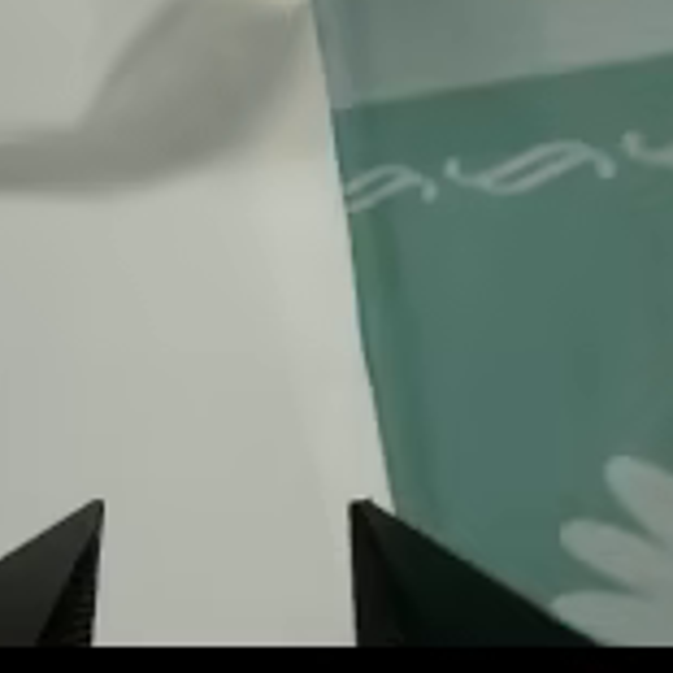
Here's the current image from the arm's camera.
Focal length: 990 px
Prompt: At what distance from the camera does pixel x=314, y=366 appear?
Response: 24.6 centimeters

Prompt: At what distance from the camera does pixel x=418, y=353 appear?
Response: 23.5 centimeters

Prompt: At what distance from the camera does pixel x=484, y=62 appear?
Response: 20.8 centimeters

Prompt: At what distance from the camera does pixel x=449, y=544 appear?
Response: 25.0 centimeters

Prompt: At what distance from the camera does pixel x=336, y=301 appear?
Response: 23.8 centimeters

